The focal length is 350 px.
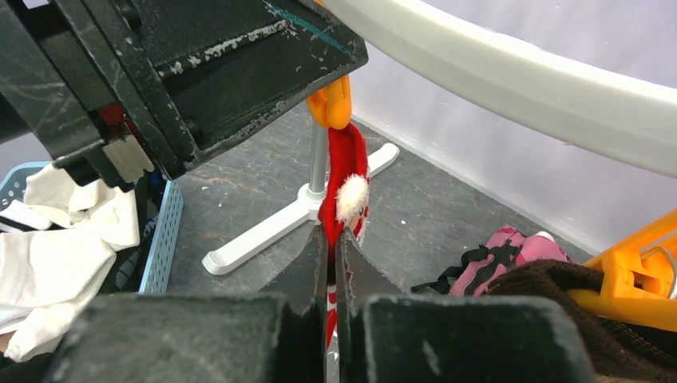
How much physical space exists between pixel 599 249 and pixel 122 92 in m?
0.661

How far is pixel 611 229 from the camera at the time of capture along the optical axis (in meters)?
0.512

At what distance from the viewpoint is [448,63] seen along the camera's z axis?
0.249 ft

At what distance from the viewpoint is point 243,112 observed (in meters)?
0.105

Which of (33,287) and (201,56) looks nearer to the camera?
(201,56)

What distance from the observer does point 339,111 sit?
0.144 m

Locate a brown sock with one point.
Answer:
(551, 287)

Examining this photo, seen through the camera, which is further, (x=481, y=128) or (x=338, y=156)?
(x=481, y=128)

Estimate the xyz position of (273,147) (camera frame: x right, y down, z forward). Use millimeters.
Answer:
(-117, -84, 639)

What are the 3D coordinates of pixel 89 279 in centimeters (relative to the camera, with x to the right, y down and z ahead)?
(-25.4, 8.9, 35.1)

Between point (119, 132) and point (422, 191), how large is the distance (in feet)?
1.797

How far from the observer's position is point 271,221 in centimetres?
49.9

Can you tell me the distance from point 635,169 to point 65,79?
1.940ft

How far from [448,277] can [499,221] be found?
154 mm

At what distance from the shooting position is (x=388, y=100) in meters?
0.663

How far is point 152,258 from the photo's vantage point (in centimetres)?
38.9

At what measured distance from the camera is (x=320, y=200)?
0.517 meters

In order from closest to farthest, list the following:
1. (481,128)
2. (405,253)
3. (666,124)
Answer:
1. (666,124)
2. (405,253)
3. (481,128)
